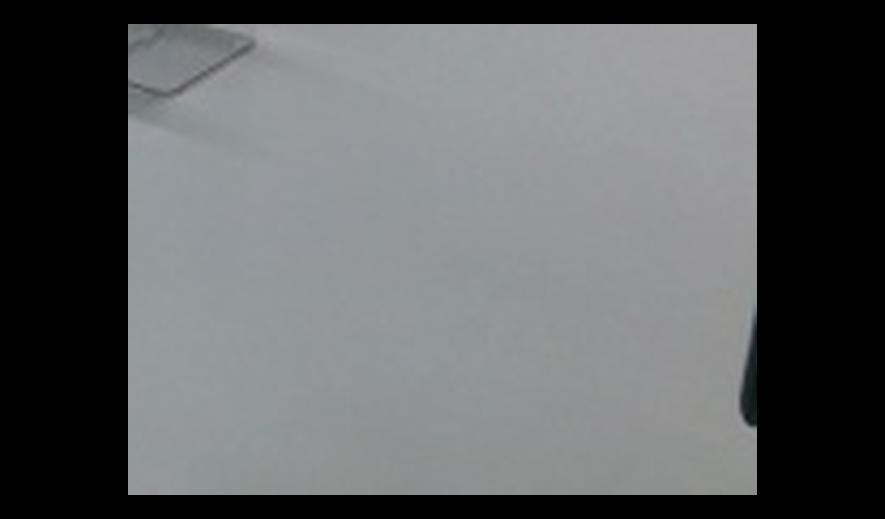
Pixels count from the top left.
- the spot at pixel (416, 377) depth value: 24 centimeters
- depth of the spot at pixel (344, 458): 22 centimeters
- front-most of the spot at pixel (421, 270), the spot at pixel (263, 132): the spot at pixel (421, 270)
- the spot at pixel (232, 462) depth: 21 centimeters
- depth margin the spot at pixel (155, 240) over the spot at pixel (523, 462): 5 centimeters
